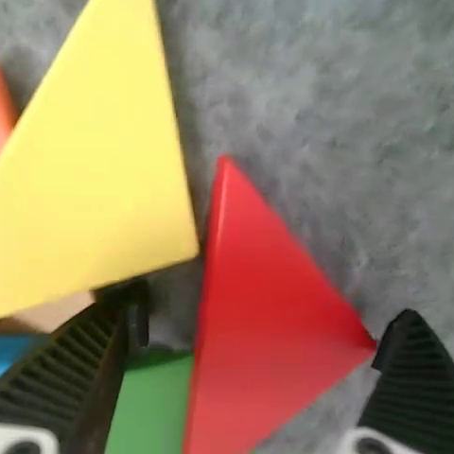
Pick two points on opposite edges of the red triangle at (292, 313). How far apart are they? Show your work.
True size ≈ 4.3 cm
Edge pixels: (199, 304), (360, 321)
Size in pixels = sqrt((360 - 199)^2 + (321 - 304)^2) = 162 px
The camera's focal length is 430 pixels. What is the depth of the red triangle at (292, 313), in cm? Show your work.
Distance = focal length * true size / size in pixels = 430 * 4.3 / 162 = 11.4 cm
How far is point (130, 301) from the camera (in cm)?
11.0
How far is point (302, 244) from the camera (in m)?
0.110
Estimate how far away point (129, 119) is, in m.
0.085
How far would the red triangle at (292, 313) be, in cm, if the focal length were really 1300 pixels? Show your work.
Distance = focal length * true size / size in pixels = 1300 * 4.3 / 162 = 34.5 cm
